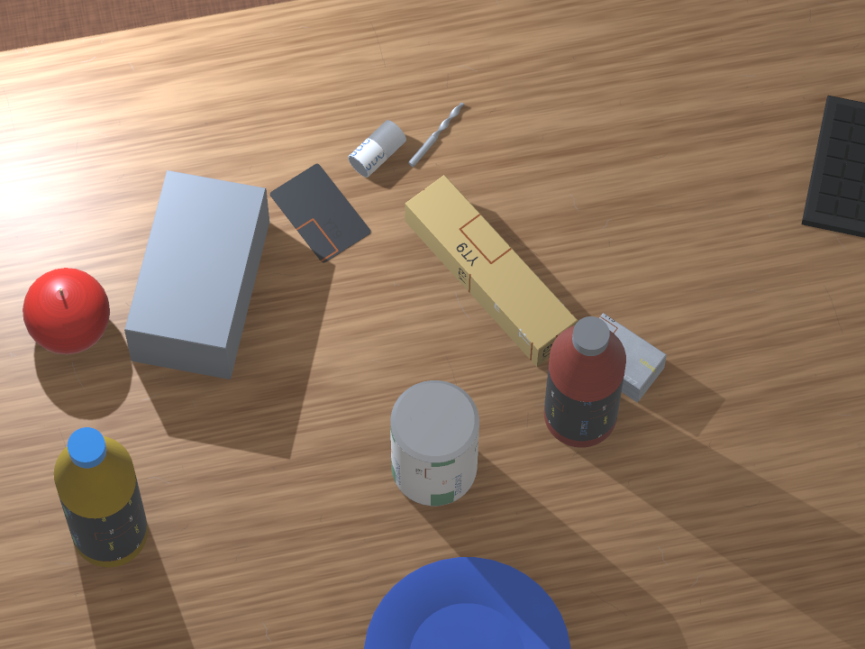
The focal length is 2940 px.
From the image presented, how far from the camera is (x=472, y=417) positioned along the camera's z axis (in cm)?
244.3

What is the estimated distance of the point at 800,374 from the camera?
2.580 m

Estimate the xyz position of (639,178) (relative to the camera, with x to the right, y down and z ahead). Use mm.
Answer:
(187, -132, 2658)

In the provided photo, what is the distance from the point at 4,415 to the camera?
8.400ft

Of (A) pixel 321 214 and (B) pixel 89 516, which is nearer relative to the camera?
(B) pixel 89 516

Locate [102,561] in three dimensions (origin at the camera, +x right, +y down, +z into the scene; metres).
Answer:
(-0.280, 0.200, 2.490)

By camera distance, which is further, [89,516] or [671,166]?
[671,166]

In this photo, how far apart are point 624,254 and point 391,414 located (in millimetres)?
305

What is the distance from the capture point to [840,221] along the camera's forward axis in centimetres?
262.6

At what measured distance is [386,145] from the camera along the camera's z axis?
8.675ft

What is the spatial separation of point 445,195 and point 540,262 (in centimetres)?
10.5

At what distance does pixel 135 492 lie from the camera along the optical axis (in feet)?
7.917

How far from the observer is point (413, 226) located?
262.8 cm

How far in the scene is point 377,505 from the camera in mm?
2528

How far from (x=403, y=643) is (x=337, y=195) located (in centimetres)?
42.8

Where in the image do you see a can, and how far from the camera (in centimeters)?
(434, 443), 243.3 centimeters

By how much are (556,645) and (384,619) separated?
0.480 ft
